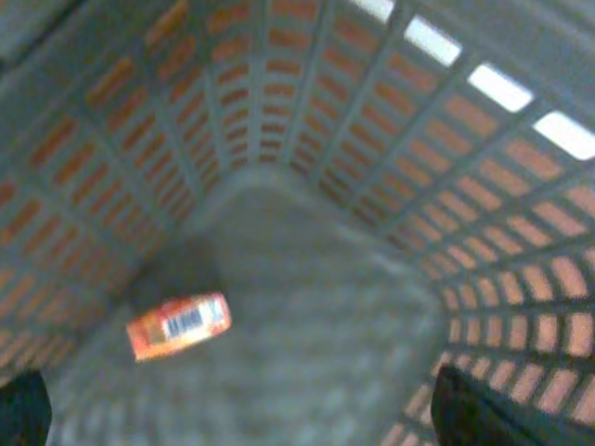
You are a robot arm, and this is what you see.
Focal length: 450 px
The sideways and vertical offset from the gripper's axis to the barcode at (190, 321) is 39 mm left and 127 mm down.
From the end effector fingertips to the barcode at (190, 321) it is 233 mm.
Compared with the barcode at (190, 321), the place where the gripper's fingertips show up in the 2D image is lower.
